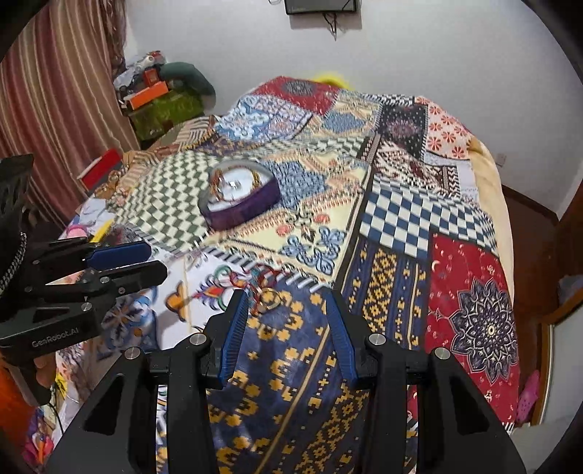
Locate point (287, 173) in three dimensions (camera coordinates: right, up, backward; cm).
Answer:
(0.5, 9.4, -30.6)

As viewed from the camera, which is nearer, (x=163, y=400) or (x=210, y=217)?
(x=163, y=400)

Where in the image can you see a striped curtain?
[55,109]

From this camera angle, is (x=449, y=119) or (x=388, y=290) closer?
(x=388, y=290)

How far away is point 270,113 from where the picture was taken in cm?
52.4

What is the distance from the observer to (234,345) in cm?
8.2

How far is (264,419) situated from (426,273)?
19.6 centimetres

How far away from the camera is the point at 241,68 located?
3.944ft

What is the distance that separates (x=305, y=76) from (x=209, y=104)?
84.4 centimetres

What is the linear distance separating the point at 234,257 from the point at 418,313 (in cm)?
17.8

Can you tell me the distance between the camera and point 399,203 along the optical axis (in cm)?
23.8

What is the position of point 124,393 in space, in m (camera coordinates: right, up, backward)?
(-0.049, -0.047, -0.044)

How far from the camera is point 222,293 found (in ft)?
0.591

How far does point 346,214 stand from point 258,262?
10.3cm

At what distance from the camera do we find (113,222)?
1.074ft

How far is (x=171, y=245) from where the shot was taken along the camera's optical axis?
0.263m

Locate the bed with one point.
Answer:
[488,175]

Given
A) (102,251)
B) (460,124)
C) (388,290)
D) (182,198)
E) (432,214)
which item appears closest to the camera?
(102,251)

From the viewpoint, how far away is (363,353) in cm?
7.1
